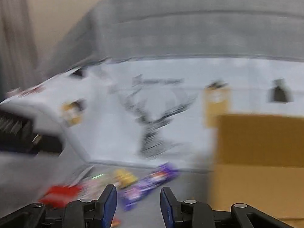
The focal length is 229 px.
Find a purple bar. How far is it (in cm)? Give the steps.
Pixel: (150, 182)
Opposite edges: (121, 202), (172, 166)
Apparent size = √((172 - 121)² + (202 - 166)²) = 62 px
True size ≈ 12.0 cm
Depth = focal length × true size / apparent size = 229 × 12.0 / 62 = 44.3 cm
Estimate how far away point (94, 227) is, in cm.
9.0
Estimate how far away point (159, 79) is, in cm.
59.4
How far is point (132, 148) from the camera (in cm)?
55.2
